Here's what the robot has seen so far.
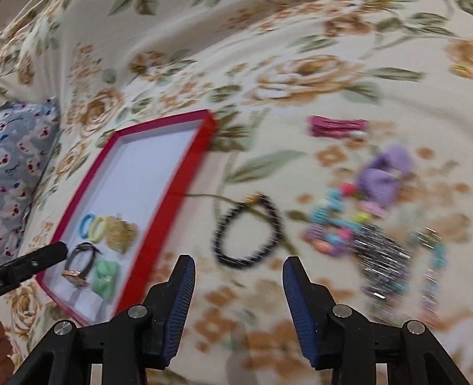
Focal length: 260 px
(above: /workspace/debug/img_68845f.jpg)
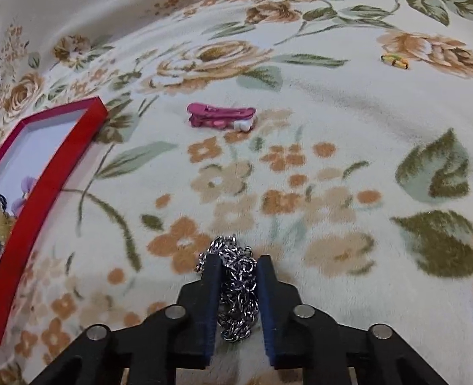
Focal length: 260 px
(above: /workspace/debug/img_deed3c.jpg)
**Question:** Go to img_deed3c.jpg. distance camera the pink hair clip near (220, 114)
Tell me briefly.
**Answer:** Maybe 196 mm.

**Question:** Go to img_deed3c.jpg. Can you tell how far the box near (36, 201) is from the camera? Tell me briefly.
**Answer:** Looks like 187 mm.

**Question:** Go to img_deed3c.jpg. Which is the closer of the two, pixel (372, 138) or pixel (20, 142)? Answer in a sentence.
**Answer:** It's pixel (372, 138).

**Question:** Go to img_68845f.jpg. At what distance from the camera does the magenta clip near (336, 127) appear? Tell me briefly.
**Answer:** Approximately 224 mm.

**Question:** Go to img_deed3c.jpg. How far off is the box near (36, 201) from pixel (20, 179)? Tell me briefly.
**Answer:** Roughly 118 mm in a straight line.

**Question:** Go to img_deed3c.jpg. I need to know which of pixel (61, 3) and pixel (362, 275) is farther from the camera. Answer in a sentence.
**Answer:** Pixel (61, 3) is the farther one.

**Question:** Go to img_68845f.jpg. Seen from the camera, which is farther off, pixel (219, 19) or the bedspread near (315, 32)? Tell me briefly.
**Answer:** Looks like pixel (219, 19).

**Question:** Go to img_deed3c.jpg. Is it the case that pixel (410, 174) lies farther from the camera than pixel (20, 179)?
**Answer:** No

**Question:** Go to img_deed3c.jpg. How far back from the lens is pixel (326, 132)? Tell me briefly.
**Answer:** Roughly 164 mm.

